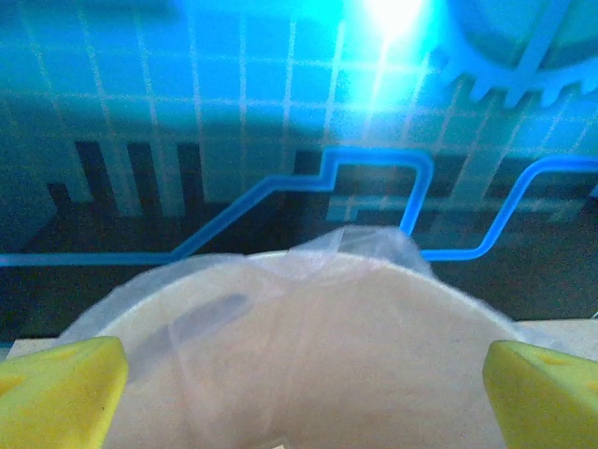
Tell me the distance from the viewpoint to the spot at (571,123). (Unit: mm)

Depth: 351 millimeters.

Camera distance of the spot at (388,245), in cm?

The spot at (388,245) sits about 23.4 centimeters away.

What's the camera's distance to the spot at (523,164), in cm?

Looks like 37.9 centimeters.

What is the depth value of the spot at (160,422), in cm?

It's about 24.2 centimeters away.

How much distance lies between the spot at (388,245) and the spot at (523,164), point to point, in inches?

Approximately 9.5 inches.

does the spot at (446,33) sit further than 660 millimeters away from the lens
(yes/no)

no

